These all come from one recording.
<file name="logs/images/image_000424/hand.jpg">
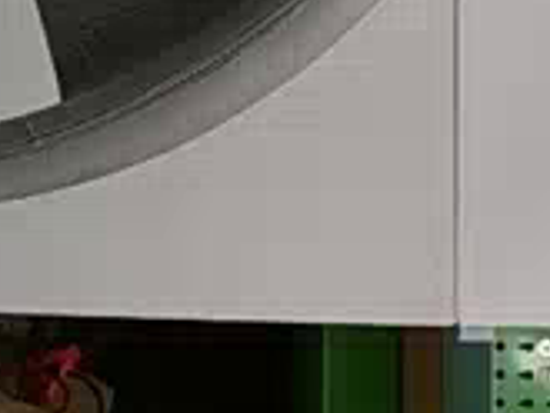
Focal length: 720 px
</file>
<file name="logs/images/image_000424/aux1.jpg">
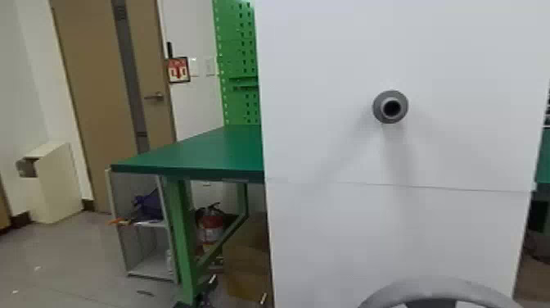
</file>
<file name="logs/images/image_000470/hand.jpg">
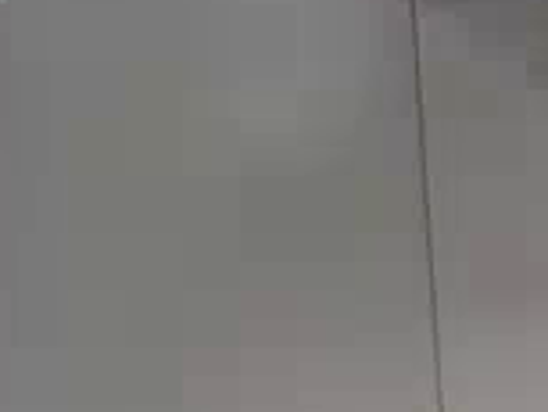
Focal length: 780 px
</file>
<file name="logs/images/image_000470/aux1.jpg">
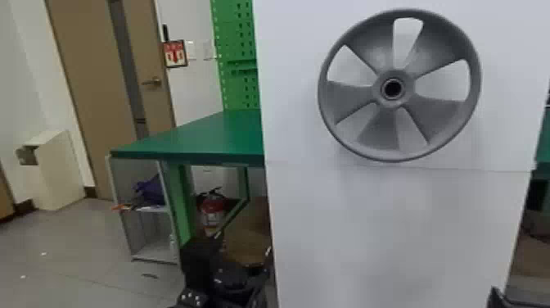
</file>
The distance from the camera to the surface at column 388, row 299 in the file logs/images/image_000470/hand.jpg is 40 cm.
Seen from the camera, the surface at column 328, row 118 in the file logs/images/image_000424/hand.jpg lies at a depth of 43 cm.
